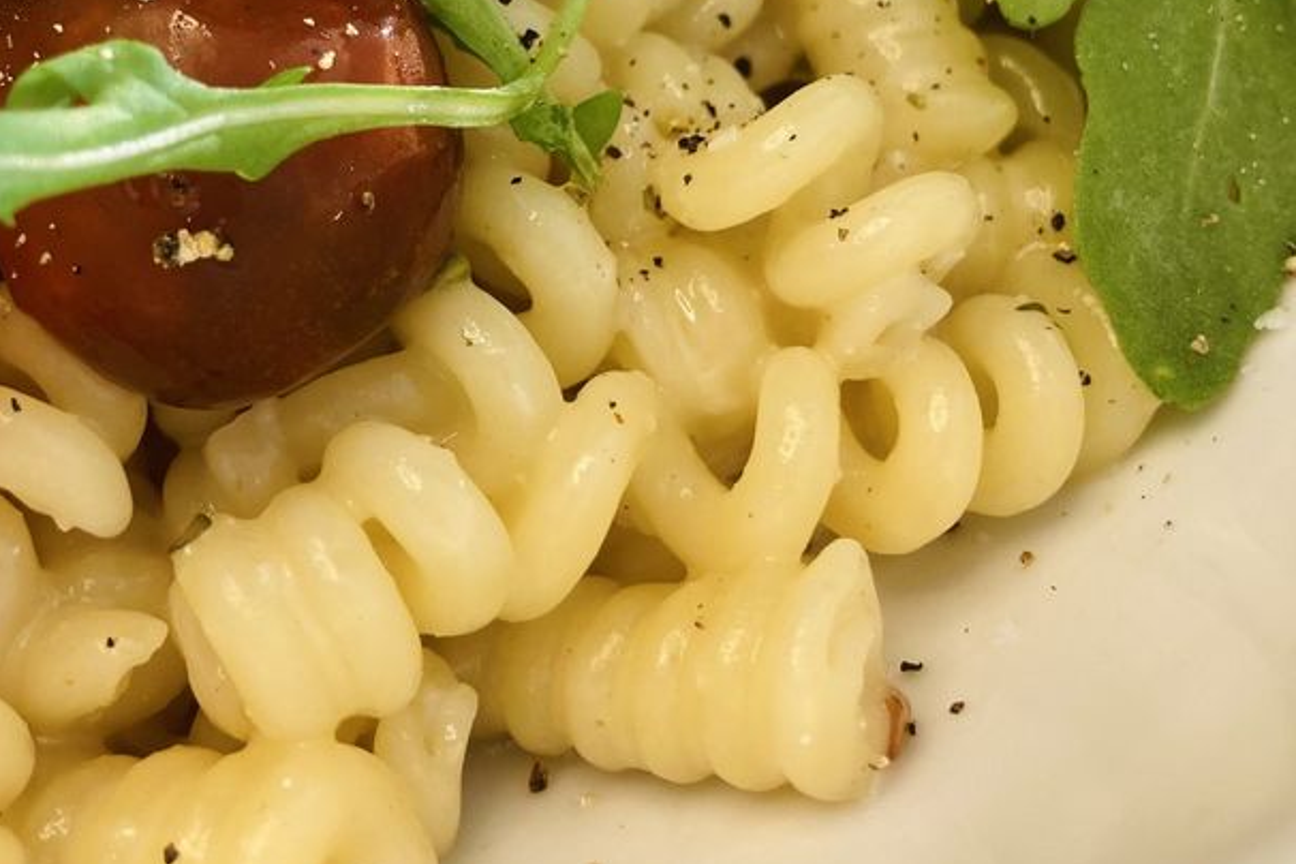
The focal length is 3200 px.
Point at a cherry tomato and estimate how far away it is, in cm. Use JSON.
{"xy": [217, 232], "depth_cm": 16.1}
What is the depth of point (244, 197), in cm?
16.1
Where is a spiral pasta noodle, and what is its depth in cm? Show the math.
Position in the image: (700, 674)
Edges: (469, 679), (880, 674)
Apparent size = √((880 - 469)² + (679 - 674)²) = 411 px
Physical size ≈ 2.1 cm
Distance = focal length × physical size / apparent size = 3200 × 2.1 / 411 = 16.4 cm
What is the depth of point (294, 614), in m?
0.16
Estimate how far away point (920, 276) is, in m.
0.18
